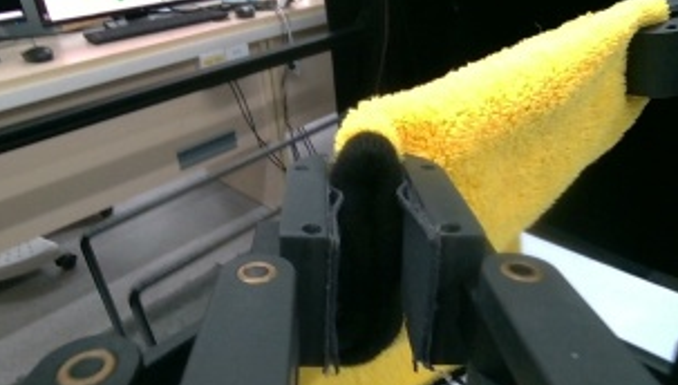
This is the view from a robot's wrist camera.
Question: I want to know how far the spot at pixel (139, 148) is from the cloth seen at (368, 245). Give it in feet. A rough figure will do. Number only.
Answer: 5

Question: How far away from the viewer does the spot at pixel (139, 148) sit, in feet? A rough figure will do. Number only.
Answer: 5

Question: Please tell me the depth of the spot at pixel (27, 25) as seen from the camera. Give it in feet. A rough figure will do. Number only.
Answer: 5

